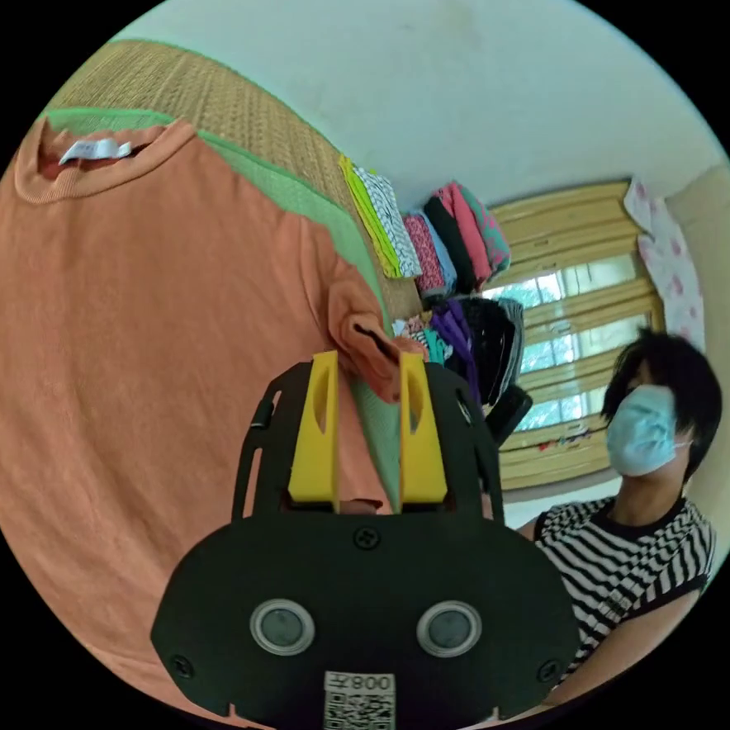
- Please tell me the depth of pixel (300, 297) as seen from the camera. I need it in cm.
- 26.7 centimeters
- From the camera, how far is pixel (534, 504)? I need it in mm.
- 1245 millimeters
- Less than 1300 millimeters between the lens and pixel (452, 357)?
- yes
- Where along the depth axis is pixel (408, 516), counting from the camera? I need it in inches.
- 2.0 inches
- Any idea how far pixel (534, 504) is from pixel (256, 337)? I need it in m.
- 2.003 meters
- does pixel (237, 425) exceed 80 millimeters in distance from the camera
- yes
